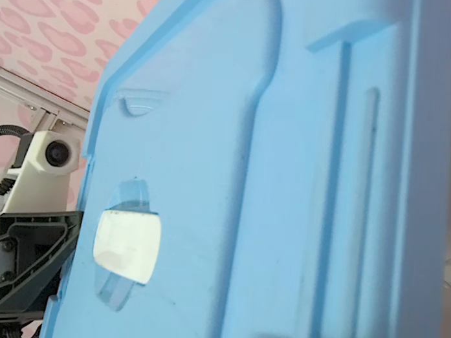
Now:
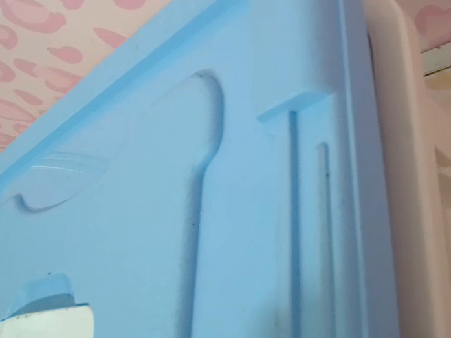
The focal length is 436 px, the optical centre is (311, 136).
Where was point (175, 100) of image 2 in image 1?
moved
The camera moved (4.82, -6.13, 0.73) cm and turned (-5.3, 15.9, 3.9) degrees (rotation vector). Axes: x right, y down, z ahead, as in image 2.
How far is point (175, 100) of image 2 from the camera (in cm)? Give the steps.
Same point in image 1: it moved, so can't triangulate
Estimated depth ≈ 15.8 cm
